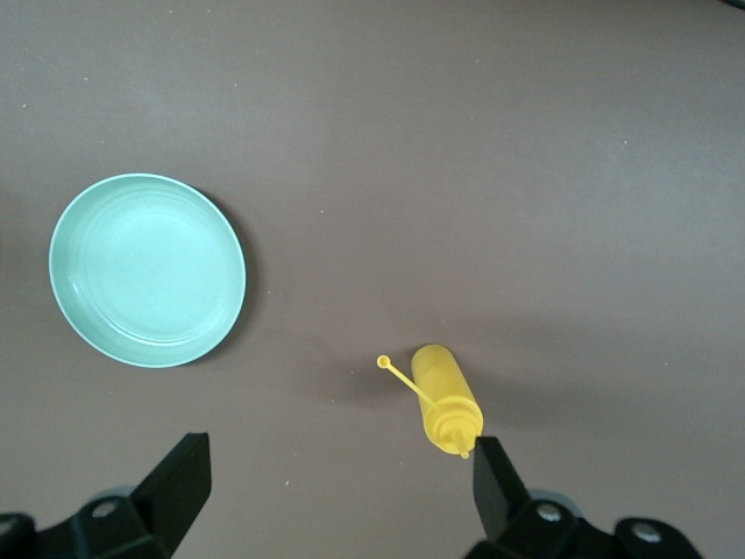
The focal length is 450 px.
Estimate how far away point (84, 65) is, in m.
0.44
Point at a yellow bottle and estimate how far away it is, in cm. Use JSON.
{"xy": [451, 412], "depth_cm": 34.2}
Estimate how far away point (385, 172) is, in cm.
45.8
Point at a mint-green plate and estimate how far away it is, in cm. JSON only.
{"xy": [148, 268], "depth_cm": 47.1}
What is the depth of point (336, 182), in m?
0.46
